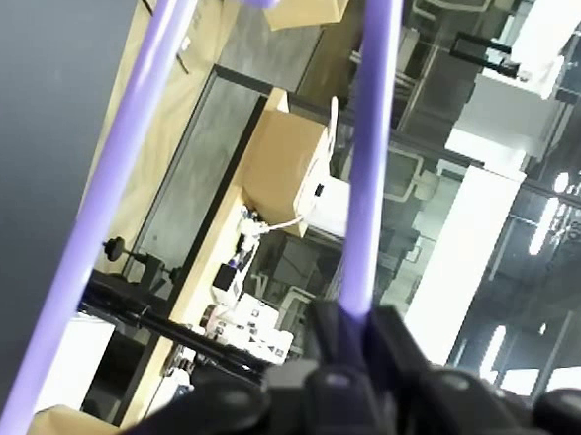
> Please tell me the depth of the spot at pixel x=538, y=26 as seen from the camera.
3.52 m.
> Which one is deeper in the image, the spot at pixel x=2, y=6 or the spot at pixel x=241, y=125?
The spot at pixel x=241, y=125.
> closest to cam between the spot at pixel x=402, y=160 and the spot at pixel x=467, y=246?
The spot at pixel x=467, y=246.
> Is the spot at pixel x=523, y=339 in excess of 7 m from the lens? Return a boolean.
False
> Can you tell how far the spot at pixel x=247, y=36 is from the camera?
3.65 m.
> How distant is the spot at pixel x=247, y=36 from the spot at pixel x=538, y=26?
1.35 m.
